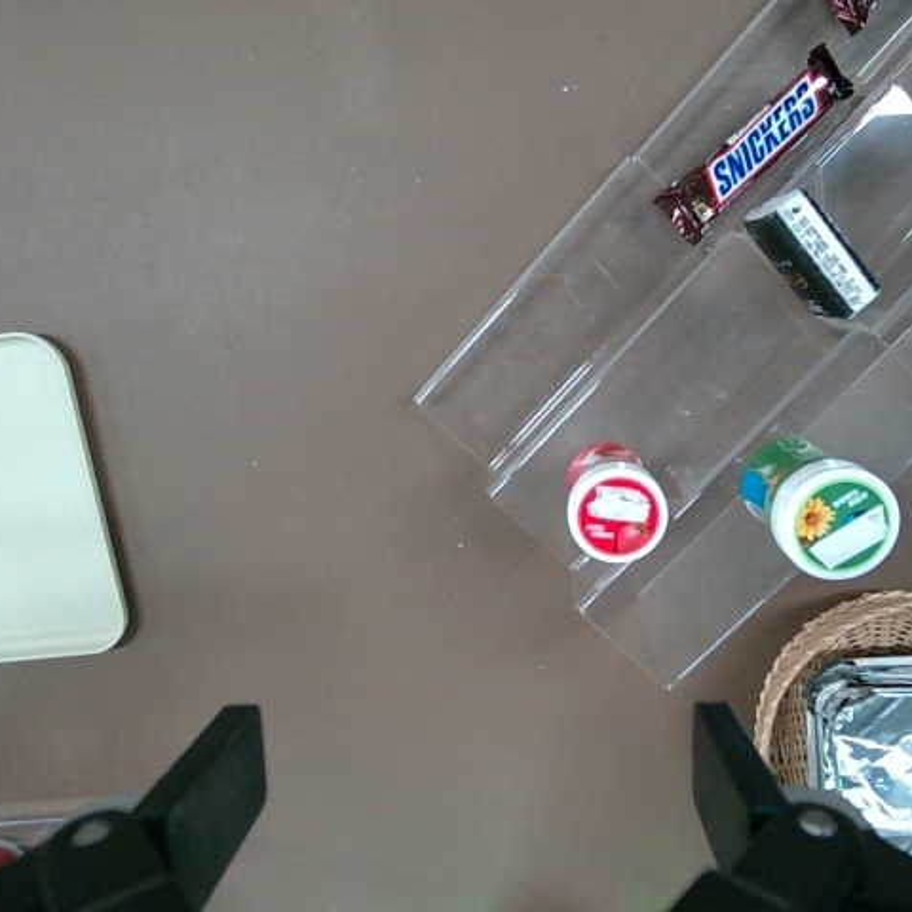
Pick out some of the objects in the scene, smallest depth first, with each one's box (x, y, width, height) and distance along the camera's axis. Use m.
- white tub with green label: [741, 437, 160, 143]; 0.334 m
- chocolate candy bar: [745, 190, 135, 129]; 0.398 m
- white tub with red label: [566, 443, 103, 119]; 0.402 m
- chocolate candy bar: [654, 46, 199, 197]; 0.491 m

